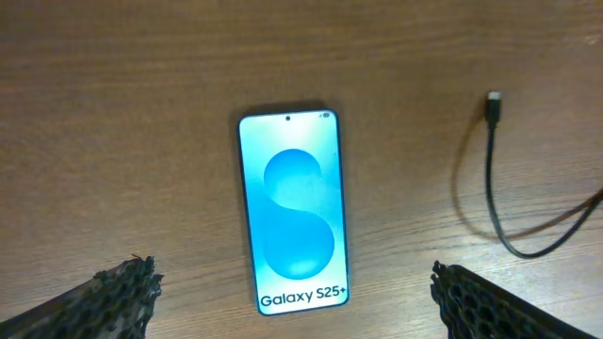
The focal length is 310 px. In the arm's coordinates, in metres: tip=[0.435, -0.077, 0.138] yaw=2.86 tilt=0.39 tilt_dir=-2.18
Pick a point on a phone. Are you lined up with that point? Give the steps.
Phone: at (289, 151)
Going straight down, the gripper lands at: (276, 198)
Gap right in the picture ≈ 0.010 m
Gap up in the picture ≈ 0.036 m
Picture right, in the arm's axes = (cos(yaw), sin(yaw)) = (cos(2.86), sin(2.86)) = (-0.961, 0.278)
Picture up, in the arm's axes = (-sin(yaw), cos(yaw)) = (-0.278, -0.961)
Move = gap right · picture right + gap up · picture up = 0.010 · (-0.961, 0.278) + 0.036 · (-0.278, -0.961) = (-0.020, -0.032) m
Target = tip + move = (0.435, -0.077) + (-0.020, -0.032) = (0.415, -0.109) m
Length of the move = √((-0.020)² + (-0.032)²) = 0.038 m
Lined up (within 0.02 m)? 0.038 ≥ 0.02, so no
